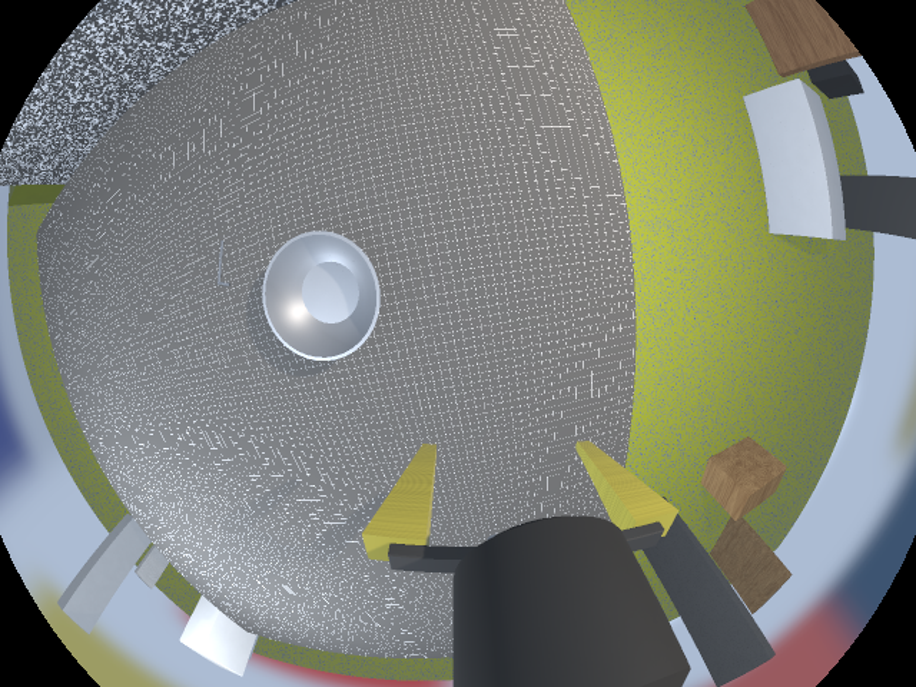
Only counting the approach direction, the bowl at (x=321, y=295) is forward of the fingertip plane by 12.5 centimetres.
In the gripper's forward direction, the gap from the tips to the hex key measures 12.2 centimetres.
Measured along the approach axis, the fingertips are short of the spot at (x=500, y=417) by 14.1 centimetres.
In the plane perpendicular to the gripper's axis, the tool must move to align with the bowl by 15.3 centimetres left and 7.2 centimetres up.
The straight-line distance between the gripper tips and the spot at (x=421, y=281) is 16.6 centimetres.
From the look of it, the spot at (x=573, y=311) is 28.2 centimetres from the camera.
To be aimed dead at the hex key, I should move in my camera view up.
In this image, the hex key sits on the gripper's left.
